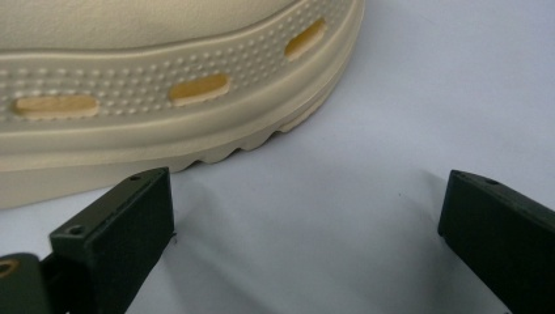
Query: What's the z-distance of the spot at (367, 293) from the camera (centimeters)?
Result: 9.3 cm
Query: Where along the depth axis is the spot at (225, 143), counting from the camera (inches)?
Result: 4.0 in
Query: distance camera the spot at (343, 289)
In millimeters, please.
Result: 94 mm
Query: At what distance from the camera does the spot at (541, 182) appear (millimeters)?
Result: 111 mm
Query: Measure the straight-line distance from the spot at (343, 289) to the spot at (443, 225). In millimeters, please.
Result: 40 mm
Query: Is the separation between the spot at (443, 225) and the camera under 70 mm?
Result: no
